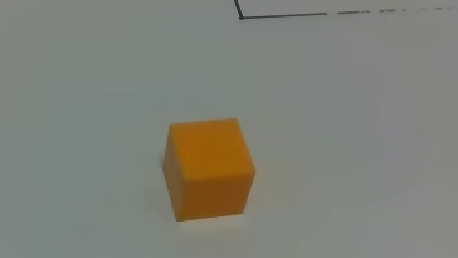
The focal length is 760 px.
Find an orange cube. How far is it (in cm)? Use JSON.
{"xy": [209, 168], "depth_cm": 39.6}
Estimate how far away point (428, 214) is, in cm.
42.7
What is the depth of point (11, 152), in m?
0.440
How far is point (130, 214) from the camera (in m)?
0.417
